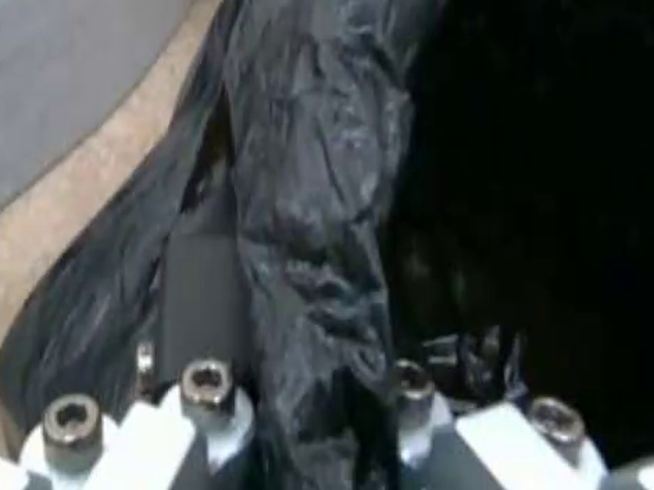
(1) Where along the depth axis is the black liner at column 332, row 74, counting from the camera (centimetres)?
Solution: approx. 11.6 cm
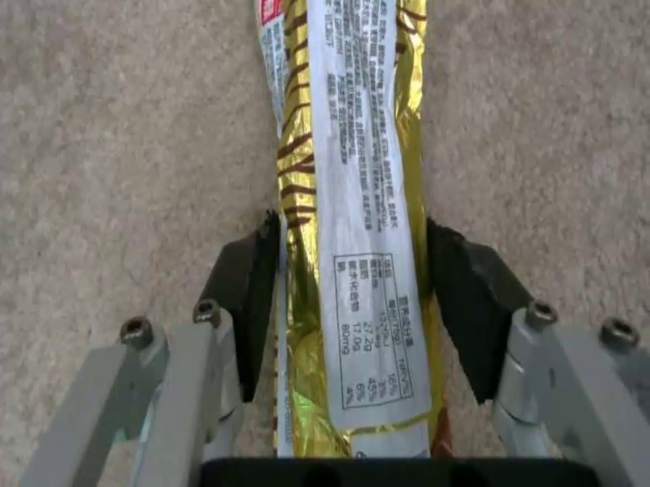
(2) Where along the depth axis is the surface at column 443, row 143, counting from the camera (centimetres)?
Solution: approx. 12.2 cm
